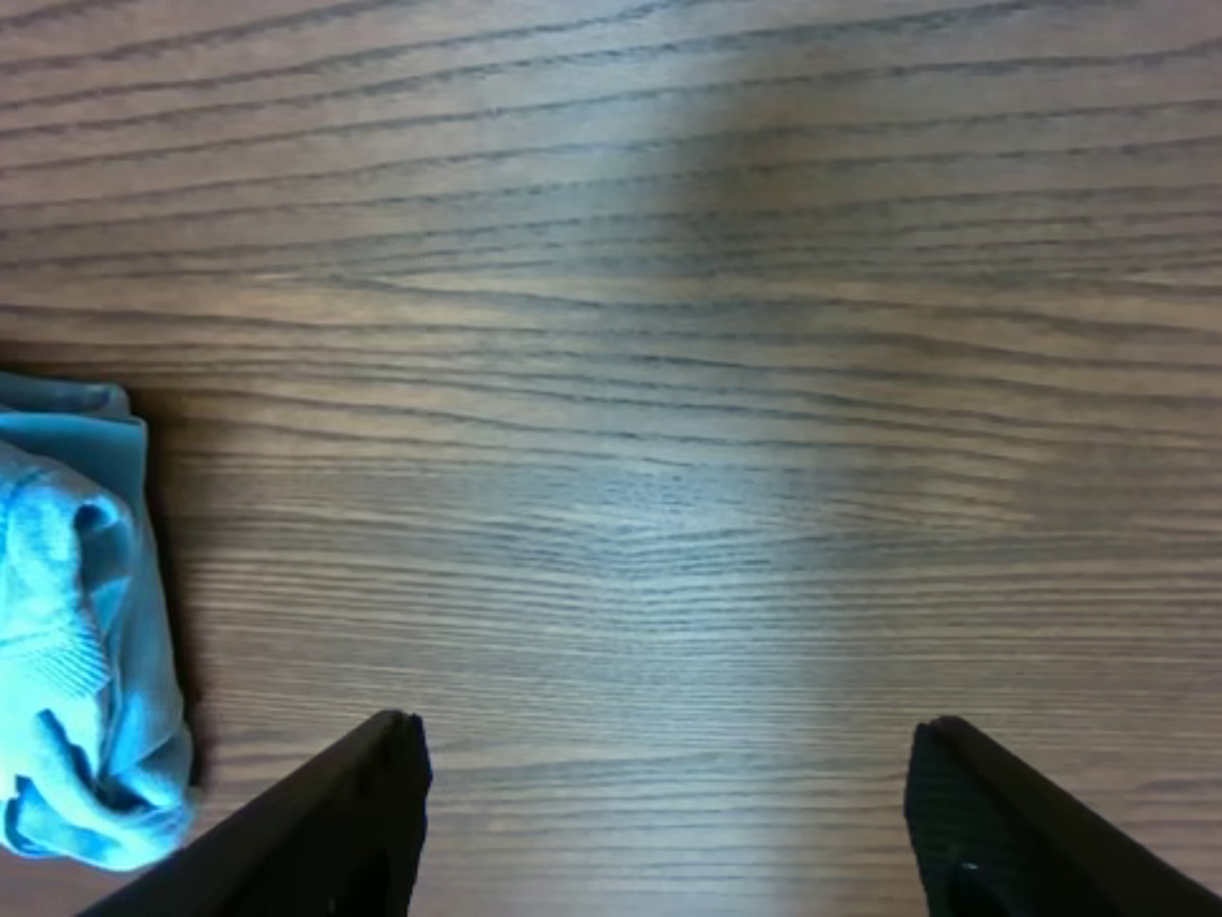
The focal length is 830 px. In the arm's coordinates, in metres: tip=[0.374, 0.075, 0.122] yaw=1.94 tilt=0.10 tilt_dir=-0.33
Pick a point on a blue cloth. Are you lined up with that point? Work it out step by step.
Blue cloth: pixel (19, 691)
Spot straight below the gripper: (702, 344)
Offset right in the picture ≈ -0.179 m
Offset up in the picture ≈ -0.087 m
Picture right, in the arm's axes = (cos(yaw), sin(yaw)) = (cos(1.94), sin(1.94)) = (-0.361, 0.933)
Picture up, in the arm's axes = (-sin(yaw), cos(yaw)) = (-0.933, -0.361)
Move = offset right · picture right + offset up · picture up = -0.179 · (-0.361, 0.933) + (-0.087) · (-0.933, -0.361) = (0.146, -0.136) m
Target = tip + move = (0.374, 0.075) + (0.146, -0.136) = (0.520, -0.061) m
Length of the move = √(0.146² + (-0.136)²) = 0.200 m
Lined up (within 0.02 m)? 0.200 ≥ 0.02, so no
